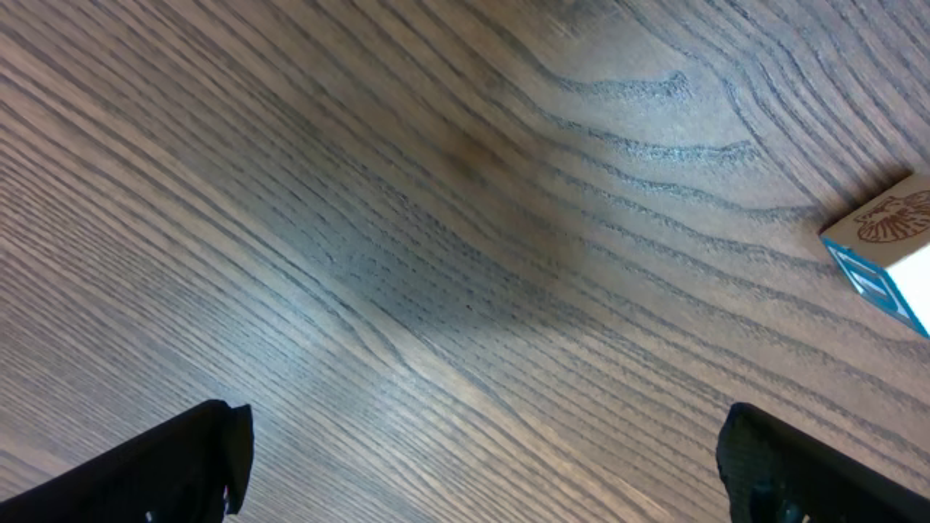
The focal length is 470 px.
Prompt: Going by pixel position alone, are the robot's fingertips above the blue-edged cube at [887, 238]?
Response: No.

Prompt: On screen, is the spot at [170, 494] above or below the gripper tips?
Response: In the photo, the spot at [170, 494] is below the gripper tips.

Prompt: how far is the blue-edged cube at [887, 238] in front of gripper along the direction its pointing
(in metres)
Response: 0.047 metres more.

